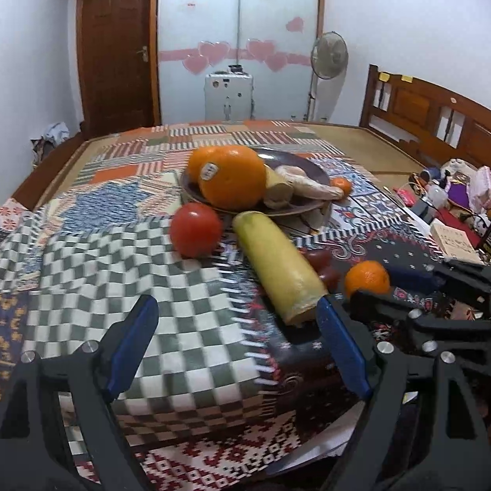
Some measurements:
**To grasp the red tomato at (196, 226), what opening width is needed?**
1.7in

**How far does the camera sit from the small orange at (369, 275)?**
5.8in

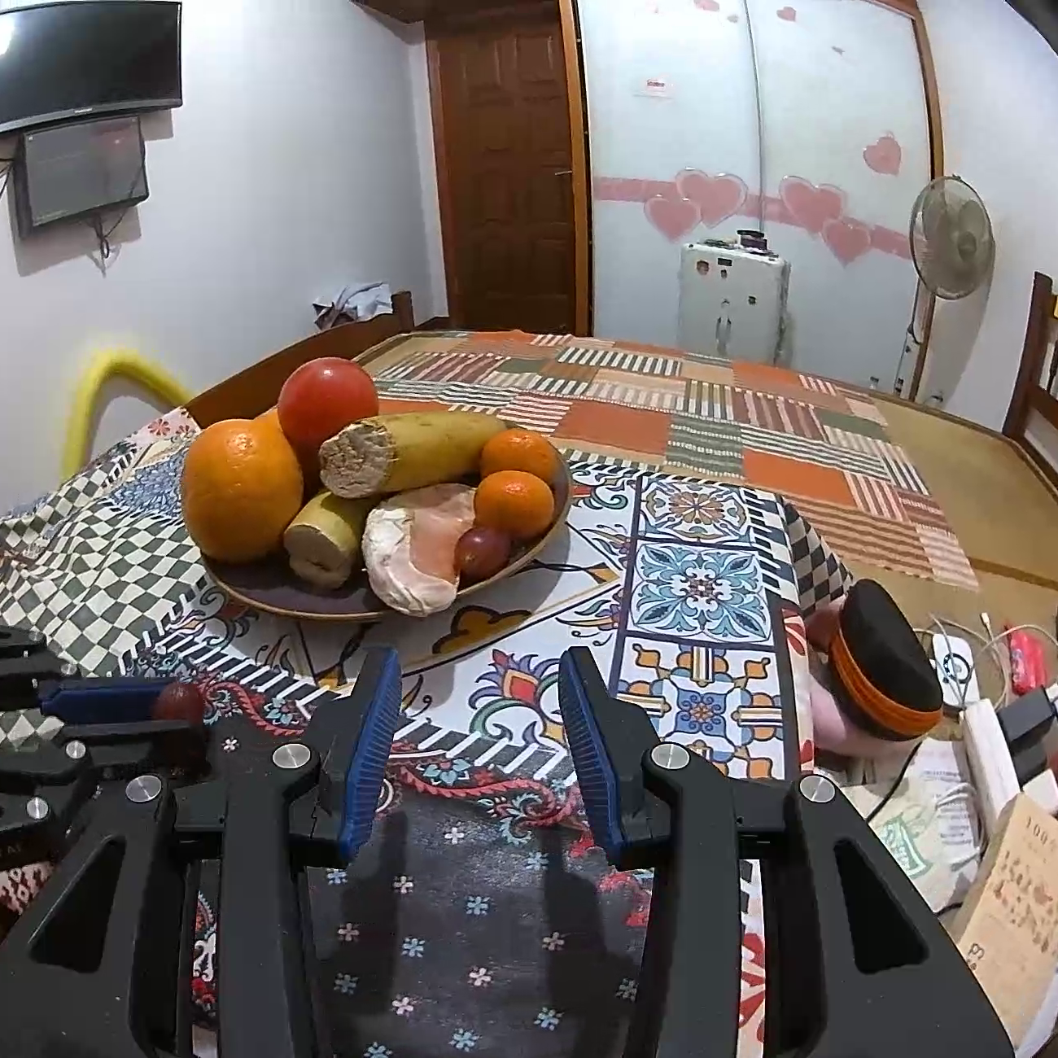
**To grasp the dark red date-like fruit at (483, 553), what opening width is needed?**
0.9in

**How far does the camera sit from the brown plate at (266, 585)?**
8.1in

